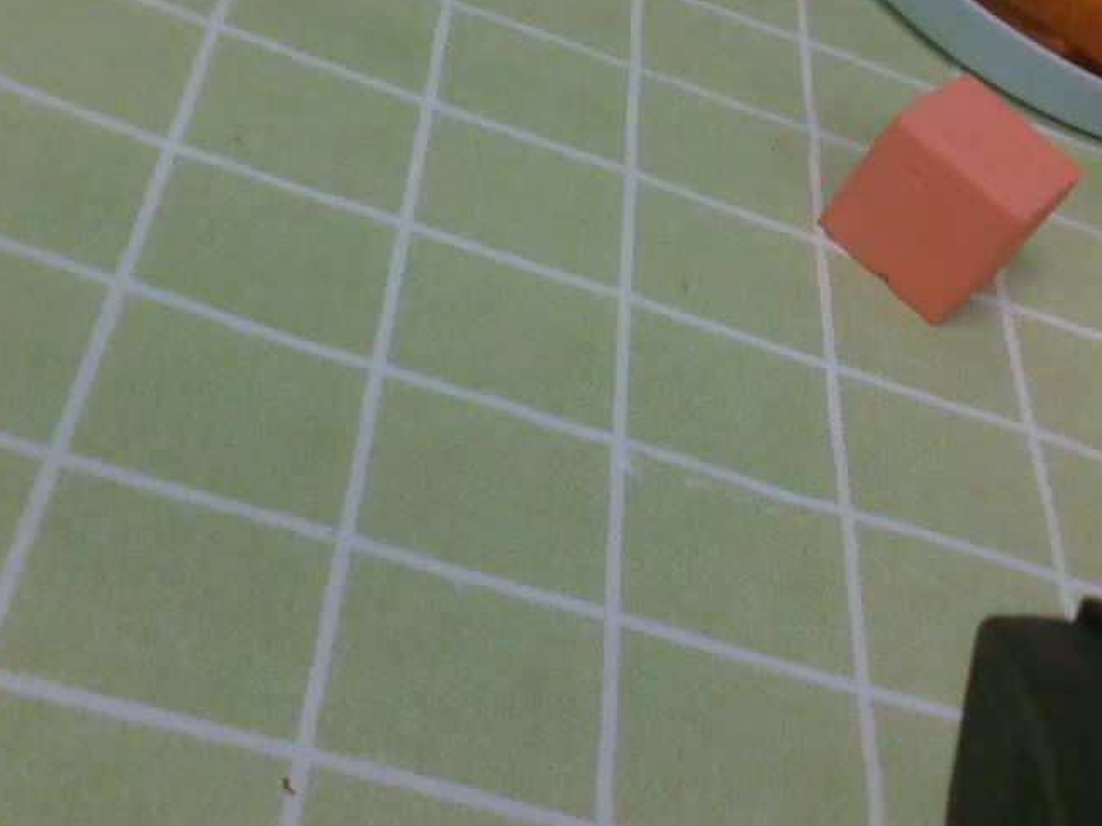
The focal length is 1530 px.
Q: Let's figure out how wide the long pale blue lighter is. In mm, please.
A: No long pale blue lighter in view.
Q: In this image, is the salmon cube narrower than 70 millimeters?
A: Yes.
